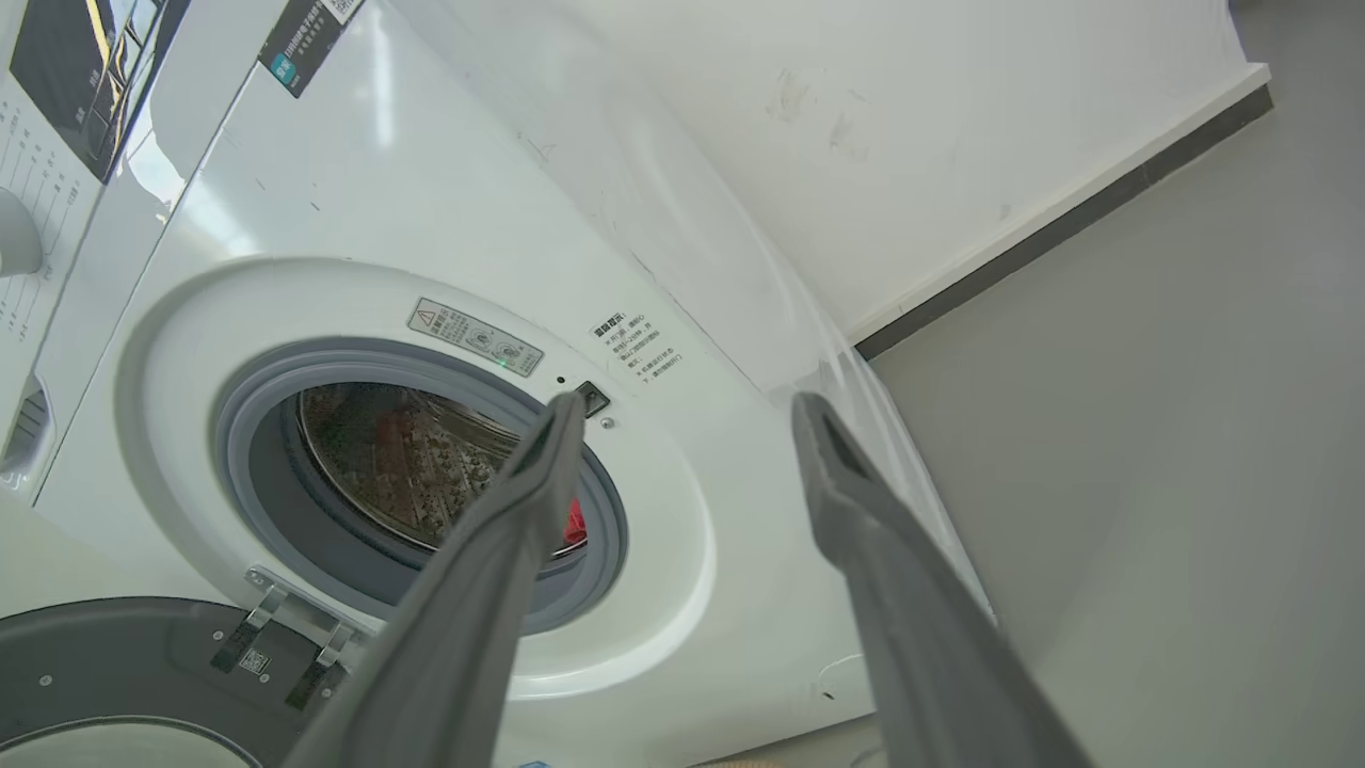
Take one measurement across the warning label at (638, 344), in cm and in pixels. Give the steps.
True span ~ 4.5 cm
Endpoints: (611, 316), (664, 371)
Span in the image = sqrt((664 - 611)**2 + (371 - 316)**2) = 76 px
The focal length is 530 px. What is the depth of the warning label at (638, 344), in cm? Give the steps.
Depth = focal length * true span / span in the image = 530 * 4.5 / 76 = 31.4 cm
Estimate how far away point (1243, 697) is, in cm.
36.9
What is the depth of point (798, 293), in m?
0.71
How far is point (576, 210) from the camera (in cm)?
26.6
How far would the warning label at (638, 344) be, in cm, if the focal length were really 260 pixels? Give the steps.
Depth = focal length * true span / span in the image = 260 * 4.5 / 76 = 15.4 cm
